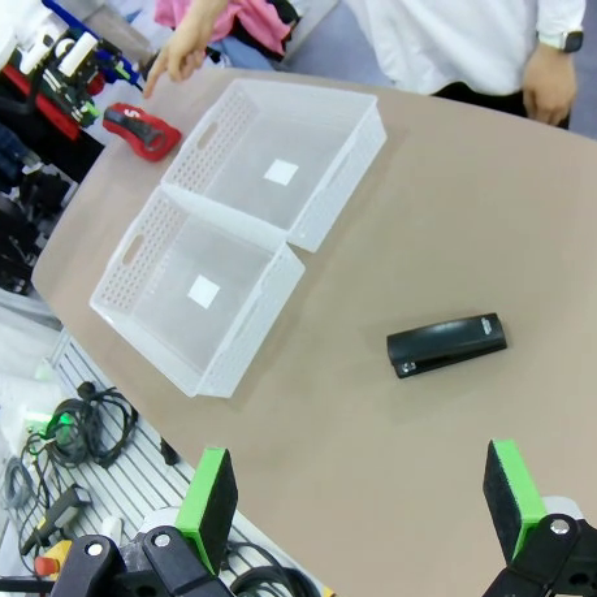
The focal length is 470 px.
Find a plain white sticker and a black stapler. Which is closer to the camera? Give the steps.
Plain white sticker: at (281, 172), depth ~ 66.6 cm
Black stapler: at (428, 347), depth ~ 45.4 cm
Depths: 45.4 < 66.6
Closer to the camera: black stapler
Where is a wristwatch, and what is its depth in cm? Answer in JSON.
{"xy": [567, 42], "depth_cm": 53.3}
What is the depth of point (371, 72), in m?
1.986
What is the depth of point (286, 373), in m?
0.556
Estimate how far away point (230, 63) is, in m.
2.097
